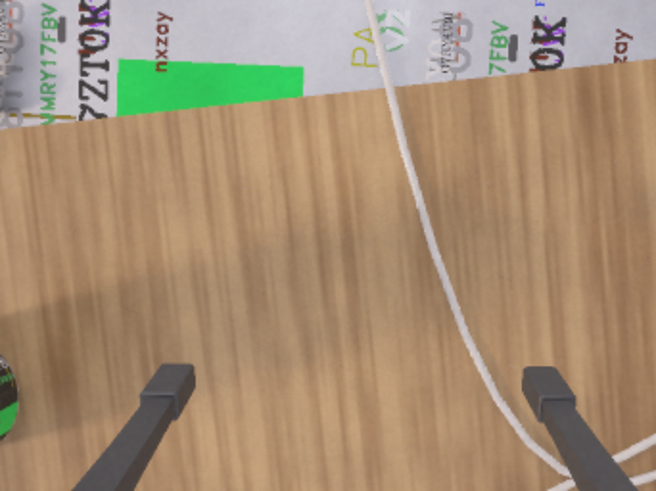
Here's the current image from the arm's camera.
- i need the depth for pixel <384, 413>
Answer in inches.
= 9.4
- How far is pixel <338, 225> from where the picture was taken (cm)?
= 23.3
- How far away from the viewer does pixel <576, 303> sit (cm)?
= 22.5
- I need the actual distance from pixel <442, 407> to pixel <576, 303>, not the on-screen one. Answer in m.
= 0.069
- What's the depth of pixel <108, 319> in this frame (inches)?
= 9.8
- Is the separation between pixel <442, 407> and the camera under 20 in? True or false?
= True.
